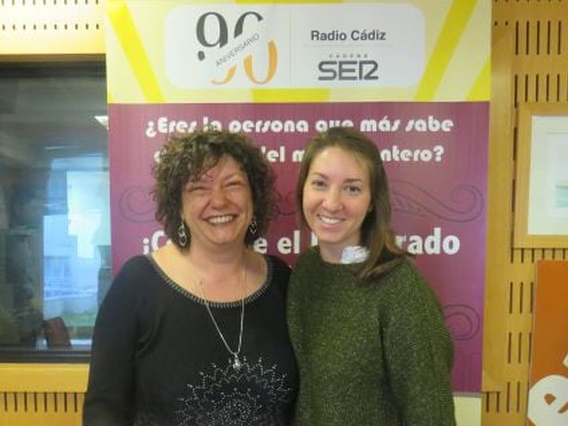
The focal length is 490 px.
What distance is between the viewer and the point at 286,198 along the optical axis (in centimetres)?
182

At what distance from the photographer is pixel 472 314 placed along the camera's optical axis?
182 centimetres

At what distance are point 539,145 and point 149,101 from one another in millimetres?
1477

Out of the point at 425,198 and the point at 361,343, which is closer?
the point at 361,343

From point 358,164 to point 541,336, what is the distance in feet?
4.20

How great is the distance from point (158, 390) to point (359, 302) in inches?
21.1

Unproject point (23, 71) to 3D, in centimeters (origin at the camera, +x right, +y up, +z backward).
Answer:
(-112, 61, -203)

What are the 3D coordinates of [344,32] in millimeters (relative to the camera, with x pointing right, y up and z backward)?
(214, 641, -1754)

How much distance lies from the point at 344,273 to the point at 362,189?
21 centimetres

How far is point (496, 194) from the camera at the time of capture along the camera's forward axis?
1.94 meters

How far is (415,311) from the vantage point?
108 cm

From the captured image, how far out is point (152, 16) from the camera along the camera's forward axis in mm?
1722

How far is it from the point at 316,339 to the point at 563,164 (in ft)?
4.40

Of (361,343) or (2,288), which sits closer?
(361,343)

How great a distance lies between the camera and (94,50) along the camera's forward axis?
1851 millimetres

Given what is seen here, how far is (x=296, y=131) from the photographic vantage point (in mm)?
1778

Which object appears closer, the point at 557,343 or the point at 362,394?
the point at 362,394

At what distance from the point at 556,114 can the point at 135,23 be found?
1.60 metres

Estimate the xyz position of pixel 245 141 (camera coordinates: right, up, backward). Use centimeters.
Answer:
(-10, 19, -129)

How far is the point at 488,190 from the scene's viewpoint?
6.08 feet

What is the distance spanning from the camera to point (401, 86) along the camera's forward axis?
1.77 m
